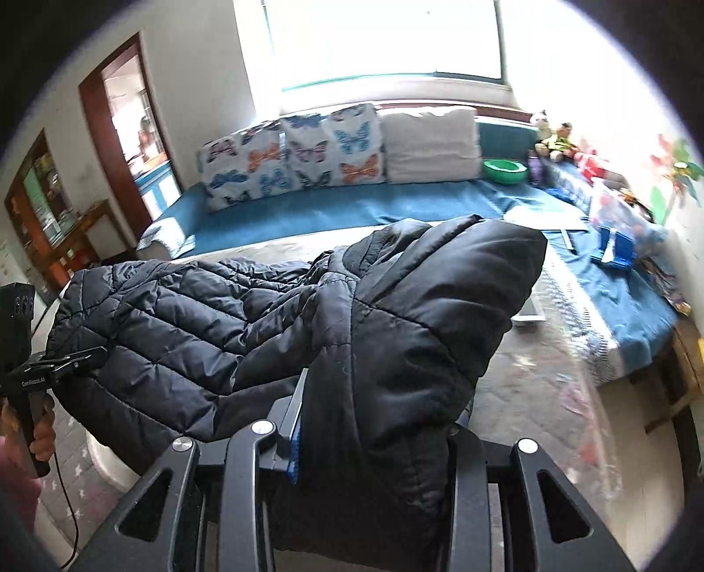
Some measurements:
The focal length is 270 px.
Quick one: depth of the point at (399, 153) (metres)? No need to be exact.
It's roughly 1.29 metres from the lens.

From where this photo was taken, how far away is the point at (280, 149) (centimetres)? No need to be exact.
Its depth is about 136 centimetres.

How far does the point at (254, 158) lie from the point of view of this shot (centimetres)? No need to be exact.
137 centimetres, roughly.

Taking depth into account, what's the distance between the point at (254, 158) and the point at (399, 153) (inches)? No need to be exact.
approx 33 inches

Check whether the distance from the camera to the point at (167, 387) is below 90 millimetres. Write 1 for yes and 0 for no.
0

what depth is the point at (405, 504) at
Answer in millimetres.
Somewhere near 62 millimetres.

